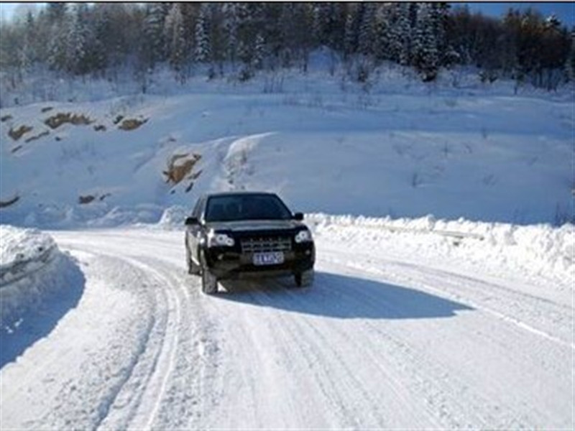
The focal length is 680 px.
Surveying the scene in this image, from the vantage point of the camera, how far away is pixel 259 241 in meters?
10.3

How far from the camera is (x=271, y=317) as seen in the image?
8.70 metres

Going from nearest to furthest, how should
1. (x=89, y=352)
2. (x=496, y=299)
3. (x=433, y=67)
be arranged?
(x=89, y=352)
(x=496, y=299)
(x=433, y=67)

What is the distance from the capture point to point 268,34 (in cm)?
7969

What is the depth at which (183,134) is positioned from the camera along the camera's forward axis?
134 feet

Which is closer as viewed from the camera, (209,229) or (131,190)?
(209,229)

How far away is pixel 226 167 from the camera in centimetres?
3488

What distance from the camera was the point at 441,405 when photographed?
5.30 m

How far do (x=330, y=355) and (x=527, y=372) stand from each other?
185 cm

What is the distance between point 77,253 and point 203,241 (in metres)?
7.95

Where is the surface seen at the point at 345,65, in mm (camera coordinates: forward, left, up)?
(71000, -6038, 15640)

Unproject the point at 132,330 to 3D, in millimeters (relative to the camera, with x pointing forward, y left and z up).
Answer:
(8062, 1836, -1359)

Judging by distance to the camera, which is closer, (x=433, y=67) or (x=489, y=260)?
(x=489, y=260)

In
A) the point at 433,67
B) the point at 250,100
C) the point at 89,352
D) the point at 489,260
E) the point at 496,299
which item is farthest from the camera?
the point at 433,67

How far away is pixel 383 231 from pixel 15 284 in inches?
426

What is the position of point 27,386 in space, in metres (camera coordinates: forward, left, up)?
(5.97, 2.28, -1.50)

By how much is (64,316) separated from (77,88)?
5712 centimetres

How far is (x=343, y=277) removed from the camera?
12.0 meters

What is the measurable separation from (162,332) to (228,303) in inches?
78.7

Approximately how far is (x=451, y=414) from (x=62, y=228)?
27.9 metres

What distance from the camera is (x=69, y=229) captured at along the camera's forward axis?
29750mm

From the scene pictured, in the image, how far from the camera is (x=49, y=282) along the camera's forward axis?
11.3 m

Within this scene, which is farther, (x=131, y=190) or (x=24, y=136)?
(x=24, y=136)
